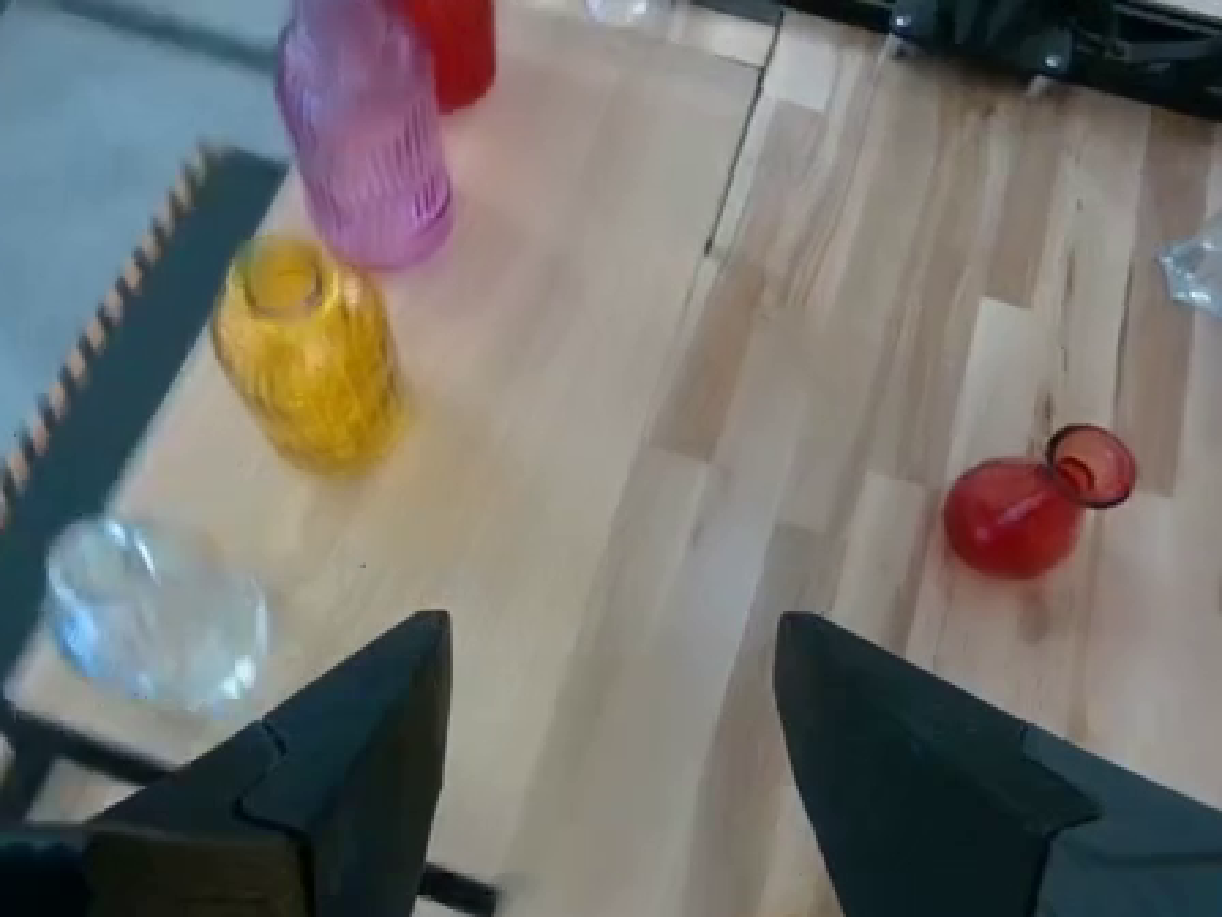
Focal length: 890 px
(1) Grasp planning: width of the yellow vase at column 301, row 323? [mm] Digits only.
Solution: 57
(2) the round red vase at column 1021, row 500, width
[mm] Digits only.
Solution: 55
(3) How much does the round red vase at column 1021, row 500 measure along its longest side? [mm] Digits only.
Solution: 100
(4) distance camera the yellow vase at column 301, row 323
[mm] Digits only.
Solution: 288
(5) Checking: how far is the round red vase at column 1021, row 500 from my camera right now? [mm] Digits only.
Solution: 450
